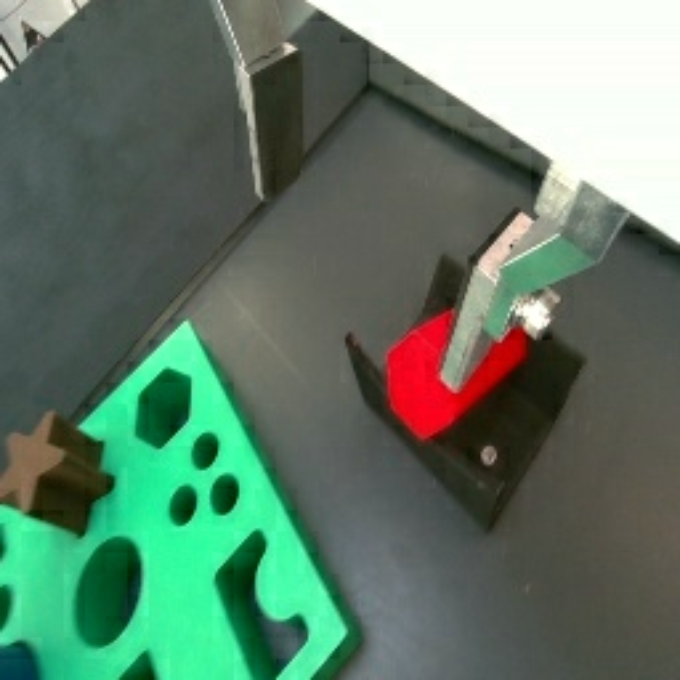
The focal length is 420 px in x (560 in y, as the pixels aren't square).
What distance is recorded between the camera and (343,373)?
357mm

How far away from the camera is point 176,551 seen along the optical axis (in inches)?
10.99

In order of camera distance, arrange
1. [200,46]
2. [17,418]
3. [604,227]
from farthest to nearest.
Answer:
[200,46]
[17,418]
[604,227]

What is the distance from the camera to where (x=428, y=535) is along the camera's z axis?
292 mm

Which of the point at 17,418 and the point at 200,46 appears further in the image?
the point at 200,46

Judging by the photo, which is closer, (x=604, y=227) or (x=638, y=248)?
(x=604, y=227)

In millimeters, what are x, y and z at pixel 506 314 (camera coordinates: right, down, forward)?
(45, -5, 106)

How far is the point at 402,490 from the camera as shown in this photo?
308 mm

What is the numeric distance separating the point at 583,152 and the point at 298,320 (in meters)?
0.332

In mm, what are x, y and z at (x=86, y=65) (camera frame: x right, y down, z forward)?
(-231, -196, 388)

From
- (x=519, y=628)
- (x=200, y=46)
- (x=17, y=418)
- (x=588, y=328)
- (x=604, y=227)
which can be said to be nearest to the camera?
(x=604, y=227)

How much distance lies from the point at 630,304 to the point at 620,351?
0.034 meters

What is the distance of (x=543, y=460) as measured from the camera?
292 mm

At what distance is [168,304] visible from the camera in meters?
0.428

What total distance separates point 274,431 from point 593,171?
1.016 ft

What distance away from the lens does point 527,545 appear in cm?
27.4

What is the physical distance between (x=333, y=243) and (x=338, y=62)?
0.173 metres

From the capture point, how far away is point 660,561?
0.253m

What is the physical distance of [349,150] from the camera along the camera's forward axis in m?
0.463

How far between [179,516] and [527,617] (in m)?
0.241

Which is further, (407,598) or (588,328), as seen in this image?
(588,328)

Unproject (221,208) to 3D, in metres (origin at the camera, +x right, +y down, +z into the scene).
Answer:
(-0.116, -0.106, 0.438)

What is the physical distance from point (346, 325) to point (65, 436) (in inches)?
8.96
